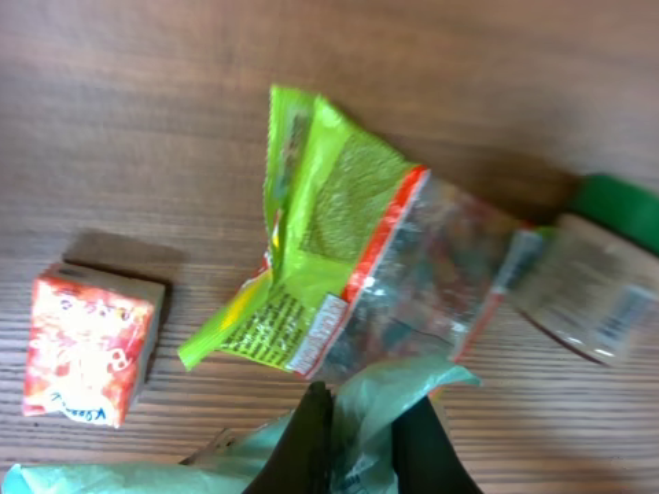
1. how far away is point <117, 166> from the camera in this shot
That's 22.2 cm.
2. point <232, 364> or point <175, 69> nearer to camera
Point <175, 69> is nearer the lens.
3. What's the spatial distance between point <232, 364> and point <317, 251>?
Just about 9.3 cm.
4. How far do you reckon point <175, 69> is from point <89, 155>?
Roughly 5.8 cm.
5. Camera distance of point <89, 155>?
It's 21.9 cm away.
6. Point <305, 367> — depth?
Close to 24.1 cm.
